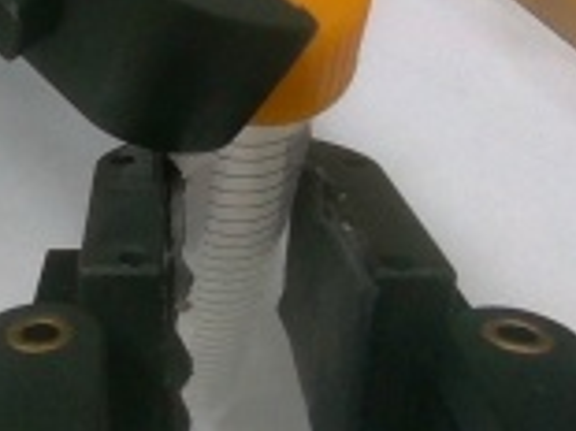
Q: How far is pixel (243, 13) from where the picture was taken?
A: 7.9 cm.
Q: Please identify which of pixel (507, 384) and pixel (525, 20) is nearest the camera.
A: Pixel (507, 384).
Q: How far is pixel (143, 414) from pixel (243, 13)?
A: 4.0 cm.
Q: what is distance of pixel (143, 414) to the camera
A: 7.7 cm.
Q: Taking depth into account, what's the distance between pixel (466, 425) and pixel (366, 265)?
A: 1.6 cm.
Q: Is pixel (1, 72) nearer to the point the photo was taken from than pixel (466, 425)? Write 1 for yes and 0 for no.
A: 0
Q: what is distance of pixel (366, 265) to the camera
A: 7.7 cm.
